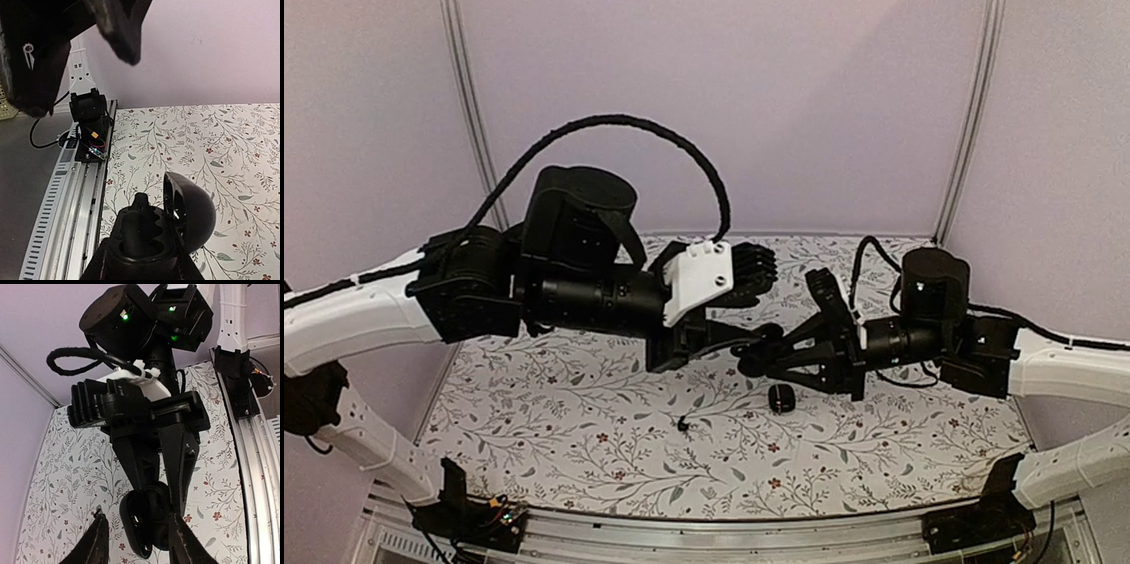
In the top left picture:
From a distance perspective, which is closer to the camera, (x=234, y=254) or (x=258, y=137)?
(x=234, y=254)

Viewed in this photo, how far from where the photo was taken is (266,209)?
1.232 feet

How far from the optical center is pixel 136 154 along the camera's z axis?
53.7cm

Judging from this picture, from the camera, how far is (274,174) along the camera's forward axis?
44.3cm

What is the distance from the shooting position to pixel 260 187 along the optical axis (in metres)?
0.421

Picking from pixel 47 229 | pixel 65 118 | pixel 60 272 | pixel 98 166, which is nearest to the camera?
pixel 60 272

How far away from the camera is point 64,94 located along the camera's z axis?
0.741 metres

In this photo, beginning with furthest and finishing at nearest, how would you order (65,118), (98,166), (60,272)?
1. (65,118)
2. (98,166)
3. (60,272)

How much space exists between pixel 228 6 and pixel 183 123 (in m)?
0.401

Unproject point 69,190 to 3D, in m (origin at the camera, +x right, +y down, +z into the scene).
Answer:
(-0.152, 0.109, 0.451)

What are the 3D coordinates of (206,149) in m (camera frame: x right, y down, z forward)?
(0.166, 0.025, 0.535)

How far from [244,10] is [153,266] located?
0.756m

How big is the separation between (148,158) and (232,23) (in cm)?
50.2

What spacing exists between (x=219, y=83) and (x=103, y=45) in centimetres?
41.7

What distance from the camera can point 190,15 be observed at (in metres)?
0.591

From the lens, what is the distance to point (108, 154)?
1.792 ft

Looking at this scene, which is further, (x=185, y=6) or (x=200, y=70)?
(x=200, y=70)

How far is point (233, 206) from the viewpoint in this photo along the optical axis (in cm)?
39.4

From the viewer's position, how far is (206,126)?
61.3 cm

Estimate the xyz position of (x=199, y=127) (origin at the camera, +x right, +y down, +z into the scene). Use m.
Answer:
(0.170, -0.036, 0.615)

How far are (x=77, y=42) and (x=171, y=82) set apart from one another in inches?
14.93

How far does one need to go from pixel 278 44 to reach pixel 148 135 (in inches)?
22.49

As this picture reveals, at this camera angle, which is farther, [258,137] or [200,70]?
[200,70]
